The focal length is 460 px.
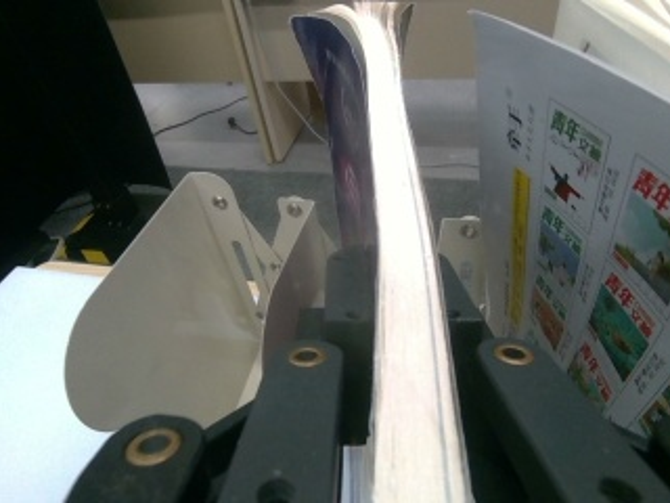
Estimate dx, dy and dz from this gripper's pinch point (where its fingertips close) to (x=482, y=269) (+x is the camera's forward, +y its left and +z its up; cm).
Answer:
(13.2, -7.0, -0.3)

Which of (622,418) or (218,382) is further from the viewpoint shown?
(218,382)

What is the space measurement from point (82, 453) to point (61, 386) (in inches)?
2.84

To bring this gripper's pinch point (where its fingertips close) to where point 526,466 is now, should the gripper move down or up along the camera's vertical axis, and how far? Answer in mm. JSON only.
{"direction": "down", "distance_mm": 19}

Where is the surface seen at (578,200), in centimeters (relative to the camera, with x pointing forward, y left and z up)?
(13.3, -7.2, 1.5)

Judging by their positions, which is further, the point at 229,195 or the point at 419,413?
the point at 229,195

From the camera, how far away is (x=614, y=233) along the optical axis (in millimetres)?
122

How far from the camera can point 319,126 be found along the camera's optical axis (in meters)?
1.90

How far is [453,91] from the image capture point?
2032mm

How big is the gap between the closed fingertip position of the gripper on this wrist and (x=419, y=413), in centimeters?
5.4

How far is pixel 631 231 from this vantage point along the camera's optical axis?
4.50 inches

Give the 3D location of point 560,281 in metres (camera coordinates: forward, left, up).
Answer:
(0.161, -0.081, -0.011)

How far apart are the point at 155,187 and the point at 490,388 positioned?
1597 millimetres

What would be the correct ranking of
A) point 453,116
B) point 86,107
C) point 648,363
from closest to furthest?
1. point 648,363
2. point 86,107
3. point 453,116

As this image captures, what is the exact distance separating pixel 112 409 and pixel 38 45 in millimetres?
1316

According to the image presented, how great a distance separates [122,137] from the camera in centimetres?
138.3

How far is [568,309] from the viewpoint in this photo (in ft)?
0.53

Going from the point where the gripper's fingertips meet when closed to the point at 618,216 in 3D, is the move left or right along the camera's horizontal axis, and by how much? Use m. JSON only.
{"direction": "right", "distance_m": 0.064}

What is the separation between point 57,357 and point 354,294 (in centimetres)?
41.4

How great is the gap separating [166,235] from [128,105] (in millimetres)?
1242

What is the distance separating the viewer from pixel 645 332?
4.67 inches

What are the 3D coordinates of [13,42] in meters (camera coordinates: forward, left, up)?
(1.153, 0.812, 0.527)

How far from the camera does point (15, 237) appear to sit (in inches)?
53.72

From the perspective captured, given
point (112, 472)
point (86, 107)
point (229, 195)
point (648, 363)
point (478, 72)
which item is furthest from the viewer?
point (86, 107)

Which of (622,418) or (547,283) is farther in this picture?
(547,283)

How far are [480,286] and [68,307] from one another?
393 mm

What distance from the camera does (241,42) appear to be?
4.736 ft
